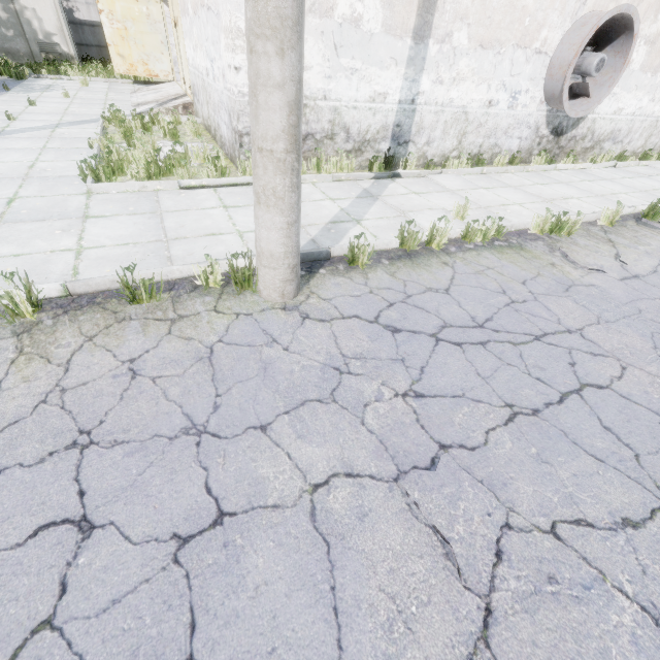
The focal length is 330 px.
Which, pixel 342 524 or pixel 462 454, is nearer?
pixel 342 524

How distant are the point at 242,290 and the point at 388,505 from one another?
8.75 feet

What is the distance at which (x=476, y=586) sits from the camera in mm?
1832

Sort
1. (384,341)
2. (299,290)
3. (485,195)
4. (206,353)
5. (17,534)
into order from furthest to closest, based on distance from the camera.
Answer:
(485,195), (299,290), (384,341), (206,353), (17,534)

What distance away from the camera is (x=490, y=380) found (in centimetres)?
309

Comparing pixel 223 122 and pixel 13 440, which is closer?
pixel 13 440

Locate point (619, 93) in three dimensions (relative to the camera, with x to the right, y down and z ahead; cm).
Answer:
(882, -722, 1006)

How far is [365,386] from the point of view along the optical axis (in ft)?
9.50

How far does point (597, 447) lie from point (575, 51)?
993 centimetres

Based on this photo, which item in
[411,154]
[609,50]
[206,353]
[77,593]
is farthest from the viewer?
[609,50]

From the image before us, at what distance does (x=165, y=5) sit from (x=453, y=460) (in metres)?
19.1

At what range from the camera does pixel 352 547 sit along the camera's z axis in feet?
6.41

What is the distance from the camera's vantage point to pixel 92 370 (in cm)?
276

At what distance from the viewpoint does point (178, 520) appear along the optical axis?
1.98 meters

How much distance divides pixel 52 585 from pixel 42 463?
77 centimetres

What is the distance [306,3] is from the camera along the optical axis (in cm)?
570

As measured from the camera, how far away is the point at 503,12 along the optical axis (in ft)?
23.5

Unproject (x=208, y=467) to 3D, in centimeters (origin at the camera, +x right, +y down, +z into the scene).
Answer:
(-82, 93, 223)

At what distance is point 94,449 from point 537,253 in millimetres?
6195

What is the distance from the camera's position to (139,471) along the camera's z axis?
7.12ft

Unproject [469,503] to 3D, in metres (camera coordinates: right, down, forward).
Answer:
(0.92, 1.14, 2.17)

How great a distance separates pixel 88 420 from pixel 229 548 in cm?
143

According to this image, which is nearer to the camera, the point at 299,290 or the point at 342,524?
the point at 342,524
